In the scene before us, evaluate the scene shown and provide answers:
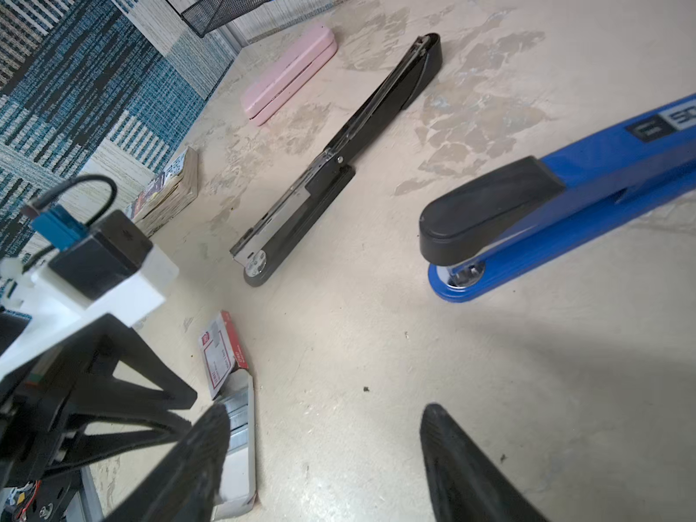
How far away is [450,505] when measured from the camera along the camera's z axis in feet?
0.268

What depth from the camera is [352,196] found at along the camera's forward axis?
0.931ft

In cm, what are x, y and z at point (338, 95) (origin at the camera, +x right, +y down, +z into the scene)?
(-1.3, -19.8, 37.2)

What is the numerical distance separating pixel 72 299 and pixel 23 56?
63.5 centimetres

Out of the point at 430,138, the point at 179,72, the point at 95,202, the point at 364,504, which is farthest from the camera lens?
the point at 179,72

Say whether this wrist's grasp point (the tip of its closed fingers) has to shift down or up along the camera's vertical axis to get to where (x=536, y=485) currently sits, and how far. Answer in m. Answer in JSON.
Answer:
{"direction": "down", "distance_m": 0.048}

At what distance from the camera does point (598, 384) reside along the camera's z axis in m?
0.151

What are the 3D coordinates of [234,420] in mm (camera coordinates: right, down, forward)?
(-92, 120, 230)

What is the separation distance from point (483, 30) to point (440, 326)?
27.6cm

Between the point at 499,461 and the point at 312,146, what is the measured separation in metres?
0.323

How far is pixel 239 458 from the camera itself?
0.716 feet

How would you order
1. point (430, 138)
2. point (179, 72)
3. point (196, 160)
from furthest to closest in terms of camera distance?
point (179, 72) > point (196, 160) > point (430, 138)

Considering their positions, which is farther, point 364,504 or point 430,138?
point 430,138

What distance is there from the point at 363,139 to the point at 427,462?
25.6 cm

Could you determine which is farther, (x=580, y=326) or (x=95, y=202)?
(x=95, y=202)

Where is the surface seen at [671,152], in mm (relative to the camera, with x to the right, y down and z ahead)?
(144, -46, 143)

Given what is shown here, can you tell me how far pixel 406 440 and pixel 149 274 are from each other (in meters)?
0.167

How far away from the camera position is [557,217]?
0.516ft

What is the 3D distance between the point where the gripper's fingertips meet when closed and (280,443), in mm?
146

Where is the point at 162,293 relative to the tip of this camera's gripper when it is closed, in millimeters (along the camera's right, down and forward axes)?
(-88, -34, 51)

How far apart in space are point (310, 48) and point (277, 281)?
12.54 inches

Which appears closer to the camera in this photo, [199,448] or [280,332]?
[199,448]

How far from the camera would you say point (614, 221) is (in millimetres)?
172

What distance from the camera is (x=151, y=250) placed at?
15.2 cm

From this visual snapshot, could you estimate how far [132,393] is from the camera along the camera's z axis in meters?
0.174

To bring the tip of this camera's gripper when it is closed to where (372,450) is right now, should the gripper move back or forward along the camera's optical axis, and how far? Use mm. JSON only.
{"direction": "forward", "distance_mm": 89}

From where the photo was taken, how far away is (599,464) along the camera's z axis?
14.0 centimetres
